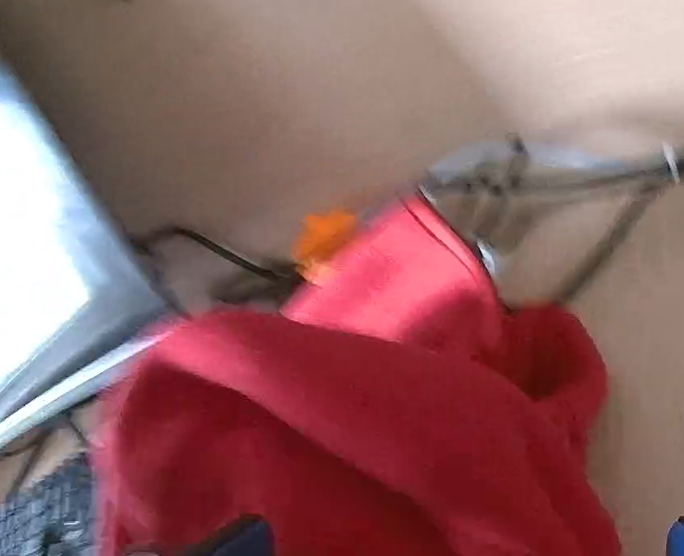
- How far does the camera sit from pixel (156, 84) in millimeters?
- 407 mm
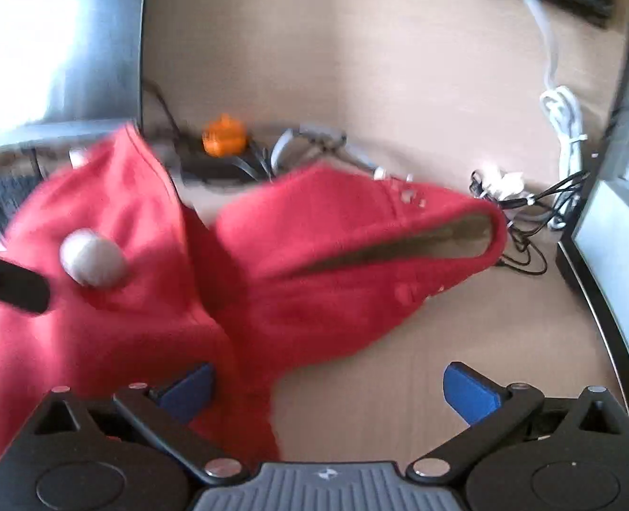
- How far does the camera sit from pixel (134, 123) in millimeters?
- 341 mm
